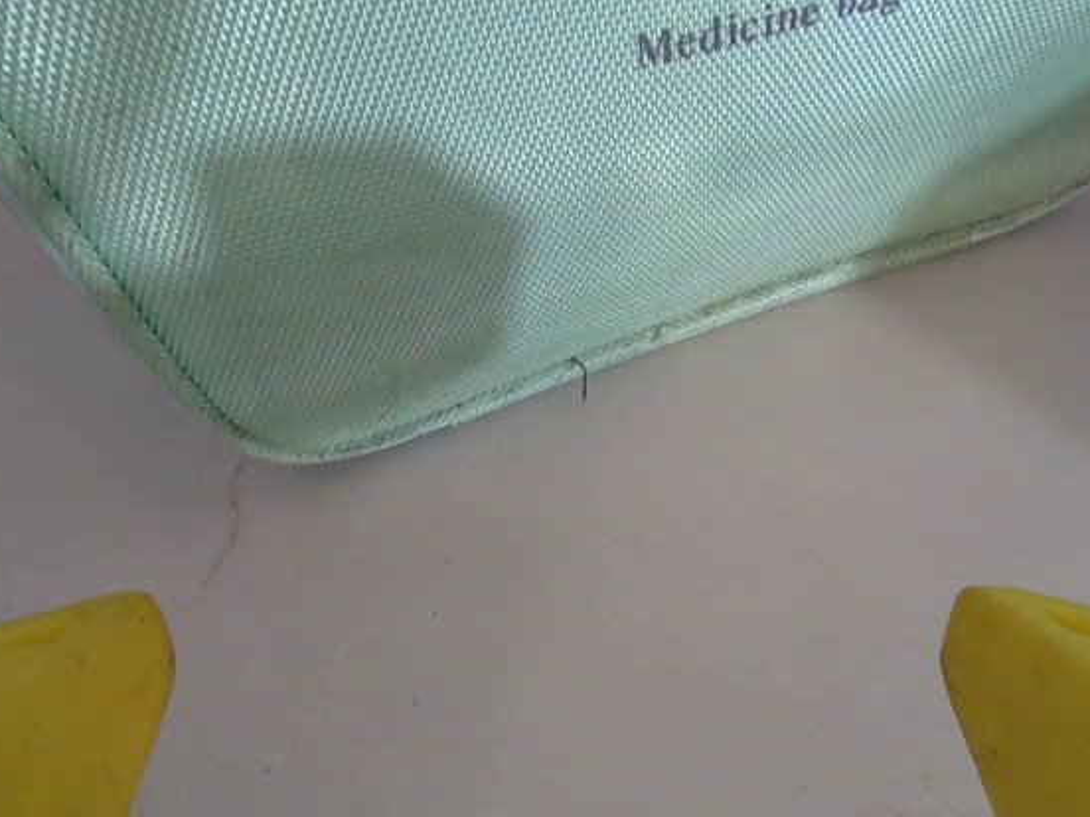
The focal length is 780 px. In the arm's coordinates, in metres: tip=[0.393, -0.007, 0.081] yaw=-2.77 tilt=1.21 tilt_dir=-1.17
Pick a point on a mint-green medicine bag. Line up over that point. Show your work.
Mint-green medicine bag: at (500, 107)
Going straight down, the gripper lands at: (579, 780)
Gap right in the image ~ -0.005 m
Gap up in the image ~ 0.074 m
Image right, in the arm's axes = (cos(yaw), sin(yaw)) = (cos(-2.77), sin(-2.77)) = (-0.932, -0.363)
Image up, in the arm's axes = (-sin(yaw), cos(yaw)) = (0.363, -0.932)
Move = gap right * image right + gap up * image up = -0.005 * (-0.932, -0.363) + 0.074 * (0.363, -0.932) = (0.032, -0.067) m
Goal = tip + move = (0.393, -0.007) + (0.032, -0.067) = (0.425, -0.074) m
Length of the move = sqrt(0.032**2 + (-0.067)**2) = 0.074 m
Lined up already (within 0.02 m)? 0.074 >= 0.02, so no
